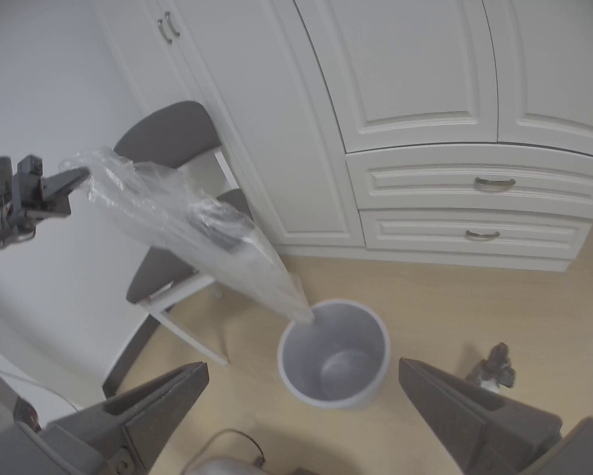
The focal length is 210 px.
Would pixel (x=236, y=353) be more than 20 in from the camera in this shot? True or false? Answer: true
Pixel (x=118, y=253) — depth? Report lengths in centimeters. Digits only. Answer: 83.7
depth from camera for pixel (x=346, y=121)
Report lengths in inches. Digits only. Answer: 19.8
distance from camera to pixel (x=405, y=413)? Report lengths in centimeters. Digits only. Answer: 36.6
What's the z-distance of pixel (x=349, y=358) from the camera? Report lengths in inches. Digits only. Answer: 20.9
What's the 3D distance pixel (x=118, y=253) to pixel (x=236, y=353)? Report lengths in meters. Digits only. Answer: 0.769
